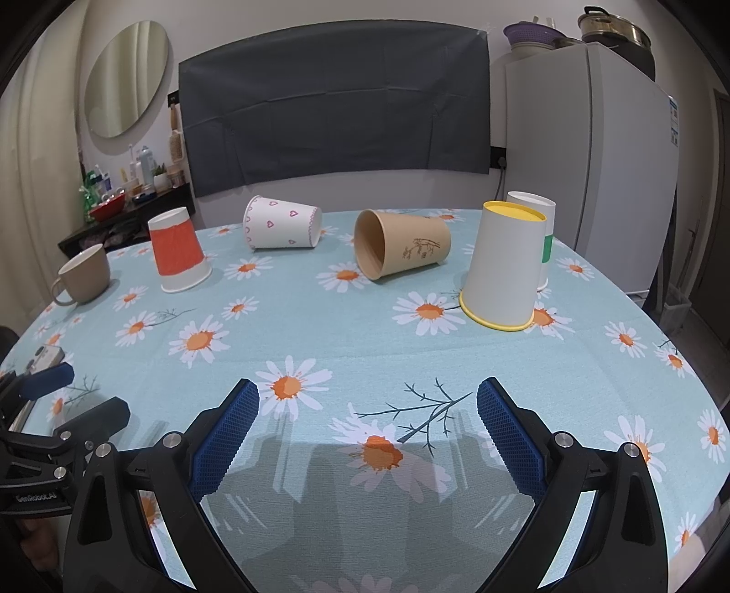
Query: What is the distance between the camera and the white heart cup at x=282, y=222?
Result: 32.9 centimeters
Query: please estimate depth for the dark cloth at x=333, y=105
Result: 77.2 centimeters
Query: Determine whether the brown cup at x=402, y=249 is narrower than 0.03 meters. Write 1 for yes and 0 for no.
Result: 0
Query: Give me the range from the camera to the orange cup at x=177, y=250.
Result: 27.0 centimeters
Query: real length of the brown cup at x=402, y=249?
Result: 10.4 centimeters
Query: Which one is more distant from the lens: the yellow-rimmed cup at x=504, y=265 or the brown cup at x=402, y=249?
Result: the brown cup
